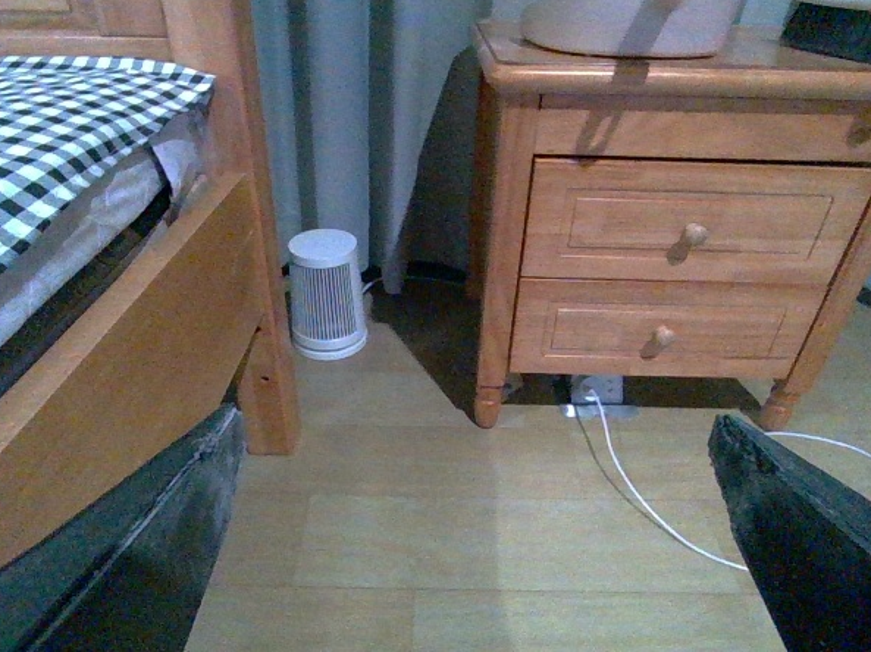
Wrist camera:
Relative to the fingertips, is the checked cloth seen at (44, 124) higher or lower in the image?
higher

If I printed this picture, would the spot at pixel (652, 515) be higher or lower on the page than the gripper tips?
lower

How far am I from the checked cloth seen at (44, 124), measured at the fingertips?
approx. 391mm

